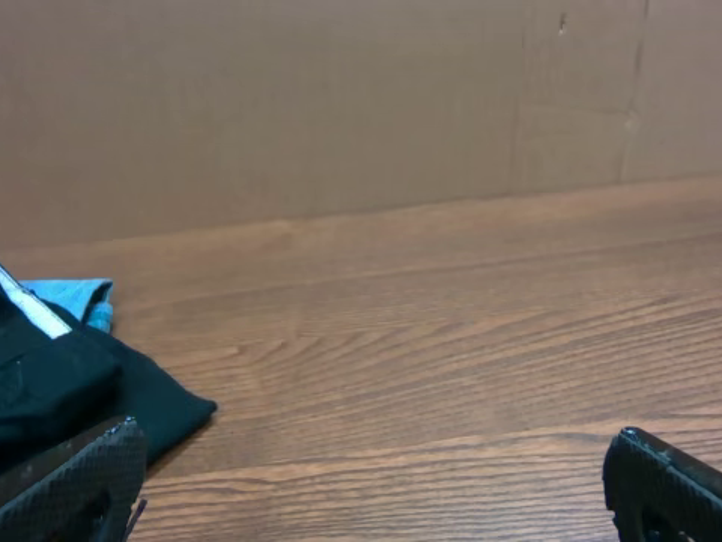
Query: what depth is the spot at (614, 425) at
[inches] Answer in JSON.
Result: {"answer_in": 11.7}
Query: Please report how much more distance separates the camera from the spot at (455, 124) than from the spot at (609, 428). [inches] Answer in JSON.
Result: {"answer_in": 11.2}
Query: How far away does the spot at (274, 401) sit from the point where this was shot? [inches] Answer in JSON.
Result: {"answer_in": 13.6}
